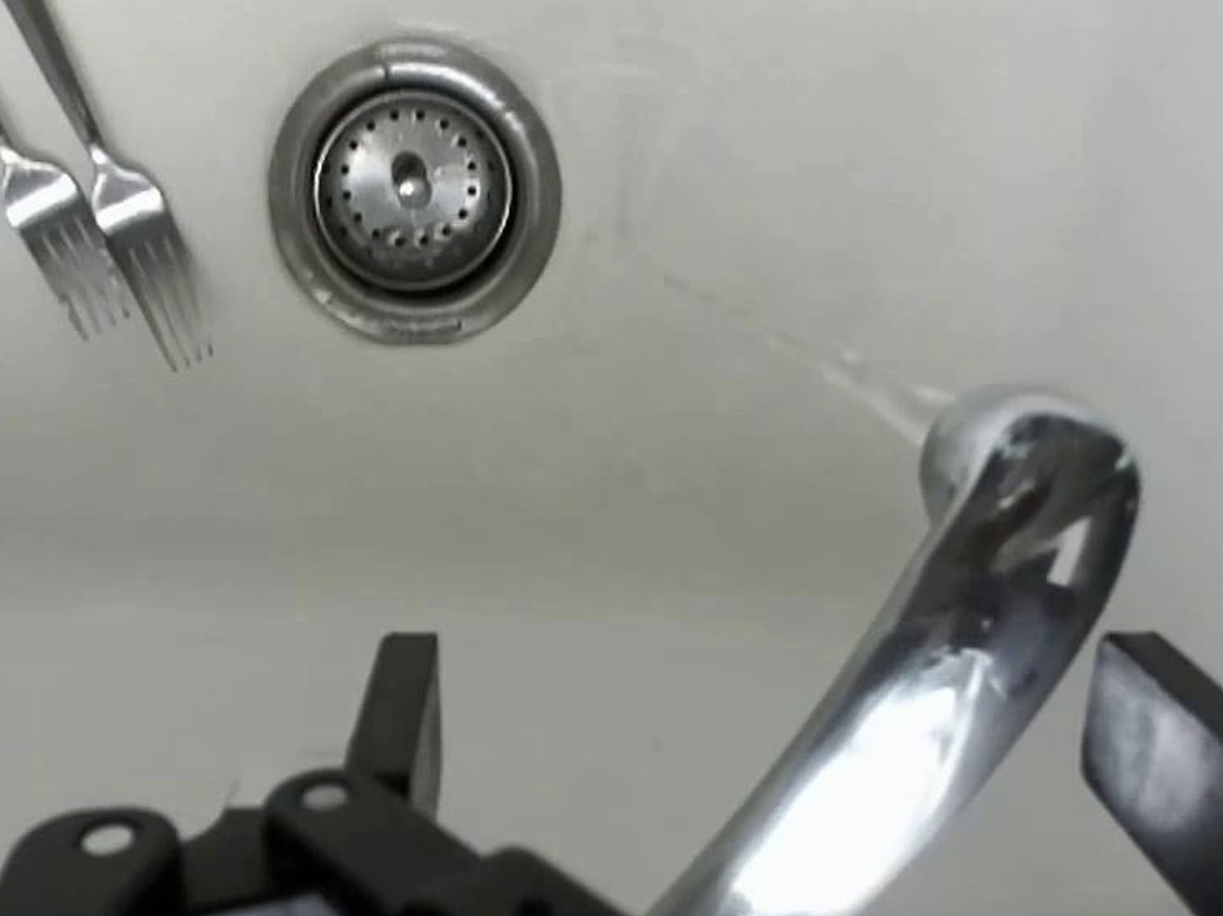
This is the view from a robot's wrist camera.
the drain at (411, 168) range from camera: 18.6 inches
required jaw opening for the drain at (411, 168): 4.4 inches
